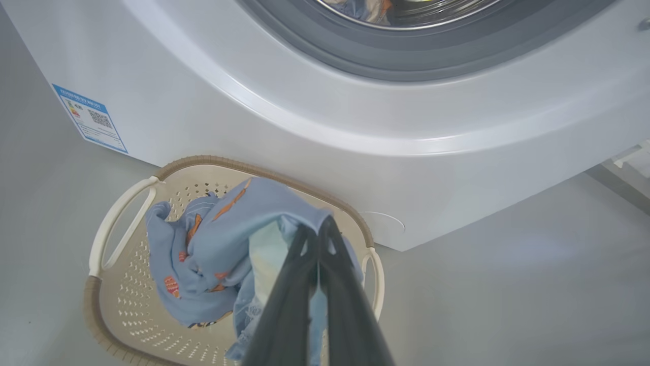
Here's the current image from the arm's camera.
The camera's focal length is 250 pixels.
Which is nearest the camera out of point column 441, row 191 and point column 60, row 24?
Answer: point column 60, row 24
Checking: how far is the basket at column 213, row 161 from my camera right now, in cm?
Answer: 30.4cm
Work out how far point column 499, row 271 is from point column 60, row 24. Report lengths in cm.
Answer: 80.7cm
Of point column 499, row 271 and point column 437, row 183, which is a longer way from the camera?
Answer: point column 499, row 271
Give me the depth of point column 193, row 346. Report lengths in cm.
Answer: 27.3cm
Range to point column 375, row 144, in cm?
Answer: 27.1cm
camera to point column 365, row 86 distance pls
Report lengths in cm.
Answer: 22.9cm
